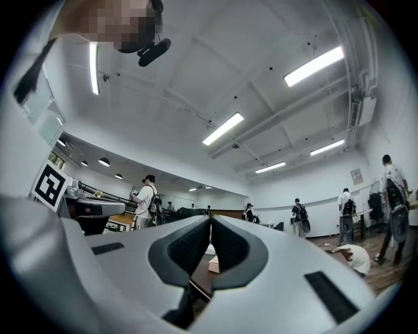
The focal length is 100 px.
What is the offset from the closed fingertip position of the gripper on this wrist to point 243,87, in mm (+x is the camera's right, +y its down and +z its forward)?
(742, -1886, 1734)

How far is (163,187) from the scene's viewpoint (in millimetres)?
4959

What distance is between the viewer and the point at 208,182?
3.723m

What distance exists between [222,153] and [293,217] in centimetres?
381.4

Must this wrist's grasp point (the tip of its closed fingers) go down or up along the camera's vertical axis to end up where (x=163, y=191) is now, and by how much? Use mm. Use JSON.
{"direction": "down", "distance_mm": 1231}

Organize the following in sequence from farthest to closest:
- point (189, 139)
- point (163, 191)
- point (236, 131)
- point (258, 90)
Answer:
1. point (163, 191)
2. point (189, 139)
3. point (236, 131)
4. point (258, 90)

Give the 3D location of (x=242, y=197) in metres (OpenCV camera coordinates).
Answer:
(1.819, 1.739, 5.441)

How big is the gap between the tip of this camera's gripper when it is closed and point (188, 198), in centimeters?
580.3

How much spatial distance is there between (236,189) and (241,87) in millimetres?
4024

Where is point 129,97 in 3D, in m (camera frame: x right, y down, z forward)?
(-2.484, -2.134, 2.103)

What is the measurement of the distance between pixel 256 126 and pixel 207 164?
2302 mm

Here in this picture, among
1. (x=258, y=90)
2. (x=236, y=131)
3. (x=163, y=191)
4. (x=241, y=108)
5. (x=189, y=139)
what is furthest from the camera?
(x=163, y=191)

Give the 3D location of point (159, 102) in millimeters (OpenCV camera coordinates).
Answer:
(-1496, -1881, 2368)

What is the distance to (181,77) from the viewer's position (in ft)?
5.842

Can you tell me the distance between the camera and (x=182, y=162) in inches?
130.21

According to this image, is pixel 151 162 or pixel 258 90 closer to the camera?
pixel 258 90

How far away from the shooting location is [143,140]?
2.678 m

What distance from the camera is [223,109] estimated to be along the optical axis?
244.2cm

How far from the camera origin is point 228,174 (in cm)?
457.6

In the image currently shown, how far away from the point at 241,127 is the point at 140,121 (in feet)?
11.076

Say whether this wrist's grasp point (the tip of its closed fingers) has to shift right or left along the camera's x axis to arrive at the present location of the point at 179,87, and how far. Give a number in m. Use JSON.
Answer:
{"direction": "left", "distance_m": 0.789}

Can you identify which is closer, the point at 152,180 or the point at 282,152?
the point at 152,180

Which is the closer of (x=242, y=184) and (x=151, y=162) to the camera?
(x=151, y=162)

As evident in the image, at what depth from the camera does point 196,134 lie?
3.369m

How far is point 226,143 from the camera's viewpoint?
3455 mm

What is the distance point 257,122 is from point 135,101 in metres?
3.773

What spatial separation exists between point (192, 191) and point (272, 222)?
4.604 meters
